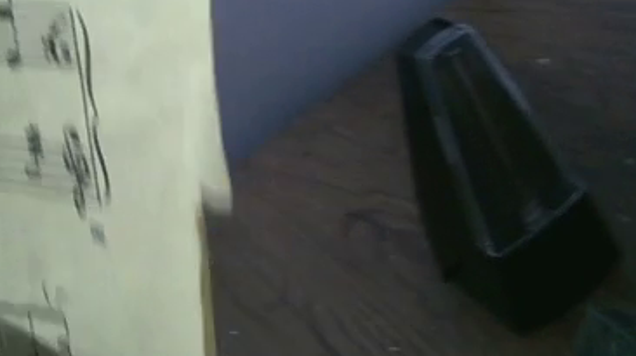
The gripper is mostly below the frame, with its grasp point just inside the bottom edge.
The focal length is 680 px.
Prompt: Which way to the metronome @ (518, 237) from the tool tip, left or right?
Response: Right

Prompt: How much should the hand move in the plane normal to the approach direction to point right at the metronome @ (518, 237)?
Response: Right: 165 millimetres / down: 185 millimetres

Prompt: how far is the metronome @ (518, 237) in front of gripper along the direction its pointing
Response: 279 millimetres

